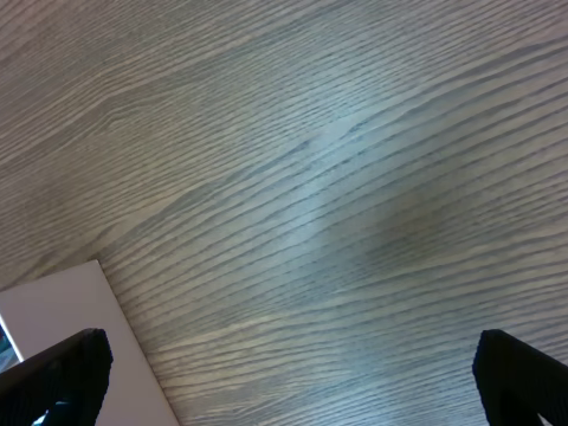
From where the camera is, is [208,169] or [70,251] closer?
[208,169]

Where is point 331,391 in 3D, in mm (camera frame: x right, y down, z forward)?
(40, 148, 318)

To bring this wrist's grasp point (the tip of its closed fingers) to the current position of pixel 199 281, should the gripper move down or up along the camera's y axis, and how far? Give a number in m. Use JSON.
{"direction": "down", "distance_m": 0.024}

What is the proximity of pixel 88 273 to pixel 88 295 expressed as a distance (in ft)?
0.065

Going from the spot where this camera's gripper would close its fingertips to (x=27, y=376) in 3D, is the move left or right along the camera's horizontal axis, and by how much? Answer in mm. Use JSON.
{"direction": "left", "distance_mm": 47}

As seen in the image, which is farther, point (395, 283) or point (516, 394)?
point (395, 283)

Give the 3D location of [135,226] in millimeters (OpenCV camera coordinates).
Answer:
(-131, 12, 340)

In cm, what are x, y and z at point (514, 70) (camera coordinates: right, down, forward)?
(15.9, -9.9, 26.1)

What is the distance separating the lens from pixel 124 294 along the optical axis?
350 mm

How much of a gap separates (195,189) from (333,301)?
146 mm

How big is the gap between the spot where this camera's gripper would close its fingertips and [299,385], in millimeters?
255

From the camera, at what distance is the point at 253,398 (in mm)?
334

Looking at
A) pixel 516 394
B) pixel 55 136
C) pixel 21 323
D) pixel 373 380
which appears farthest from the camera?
pixel 55 136

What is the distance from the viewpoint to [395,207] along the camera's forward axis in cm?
29.0

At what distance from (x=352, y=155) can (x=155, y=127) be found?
0.166m

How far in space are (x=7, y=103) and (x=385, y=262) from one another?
36.7 cm

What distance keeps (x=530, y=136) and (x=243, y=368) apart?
289 millimetres

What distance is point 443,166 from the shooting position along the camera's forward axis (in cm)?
27.9

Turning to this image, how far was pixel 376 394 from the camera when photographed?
311 millimetres

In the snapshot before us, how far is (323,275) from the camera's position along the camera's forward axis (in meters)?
0.308

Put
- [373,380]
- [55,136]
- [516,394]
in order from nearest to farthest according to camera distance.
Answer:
[516,394] → [373,380] → [55,136]

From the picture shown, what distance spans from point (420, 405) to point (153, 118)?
32.1cm

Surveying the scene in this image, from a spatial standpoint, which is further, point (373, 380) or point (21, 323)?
point (373, 380)

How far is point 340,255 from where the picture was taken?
0.303m

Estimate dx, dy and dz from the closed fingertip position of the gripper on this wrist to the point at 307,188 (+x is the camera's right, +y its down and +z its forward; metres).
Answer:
(0.018, -0.054, 0.208)

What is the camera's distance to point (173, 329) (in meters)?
0.344

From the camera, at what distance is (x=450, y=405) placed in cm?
29.9
